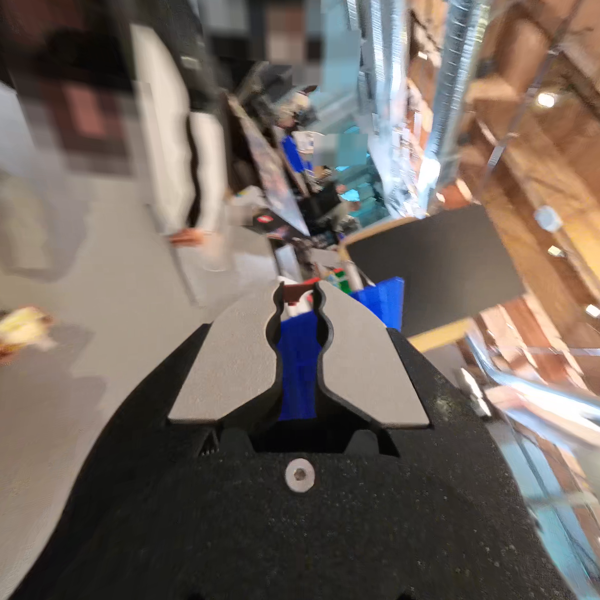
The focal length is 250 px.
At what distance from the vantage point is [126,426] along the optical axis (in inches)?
2.41

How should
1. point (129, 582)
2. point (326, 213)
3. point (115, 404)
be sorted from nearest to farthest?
point (129, 582) → point (115, 404) → point (326, 213)

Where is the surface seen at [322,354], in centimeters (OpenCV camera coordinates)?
(0.8, 1.8, 8.4)

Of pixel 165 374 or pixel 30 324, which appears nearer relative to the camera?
pixel 165 374

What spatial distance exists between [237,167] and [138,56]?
54.8 centimetres

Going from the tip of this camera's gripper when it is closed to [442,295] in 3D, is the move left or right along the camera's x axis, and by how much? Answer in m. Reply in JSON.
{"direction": "right", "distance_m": 0.357}

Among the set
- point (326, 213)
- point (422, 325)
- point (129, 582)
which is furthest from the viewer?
point (326, 213)

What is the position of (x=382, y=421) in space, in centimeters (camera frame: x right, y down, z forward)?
(2.1, 3.1, 6.4)

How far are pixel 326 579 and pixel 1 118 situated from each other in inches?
12.46

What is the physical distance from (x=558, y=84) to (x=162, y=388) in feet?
14.033

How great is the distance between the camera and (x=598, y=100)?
7.534 ft

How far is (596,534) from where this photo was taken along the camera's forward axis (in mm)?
4420

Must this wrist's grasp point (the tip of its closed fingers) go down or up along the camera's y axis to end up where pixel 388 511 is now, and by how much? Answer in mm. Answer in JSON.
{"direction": "down", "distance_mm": 47}

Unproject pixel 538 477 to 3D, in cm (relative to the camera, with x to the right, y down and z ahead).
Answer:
(460.8, 342.5, 486.1)

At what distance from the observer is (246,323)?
0.313 feet

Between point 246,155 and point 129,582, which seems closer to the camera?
point 129,582

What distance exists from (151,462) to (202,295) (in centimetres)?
27.9

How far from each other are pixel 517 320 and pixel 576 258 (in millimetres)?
2466

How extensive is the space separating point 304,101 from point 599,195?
339.8 centimetres

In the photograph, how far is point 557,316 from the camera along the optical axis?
3599 millimetres

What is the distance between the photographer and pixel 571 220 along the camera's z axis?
8.929 feet

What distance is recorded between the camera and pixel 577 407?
3079mm

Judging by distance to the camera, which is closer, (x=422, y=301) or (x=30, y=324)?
(x=30, y=324)

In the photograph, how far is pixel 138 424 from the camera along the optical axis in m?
0.062

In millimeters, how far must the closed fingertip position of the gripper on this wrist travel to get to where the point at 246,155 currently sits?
632

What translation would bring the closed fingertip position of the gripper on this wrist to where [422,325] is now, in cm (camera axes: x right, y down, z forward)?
(30.0, 7.1, 47.1)

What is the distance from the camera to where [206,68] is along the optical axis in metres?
0.168
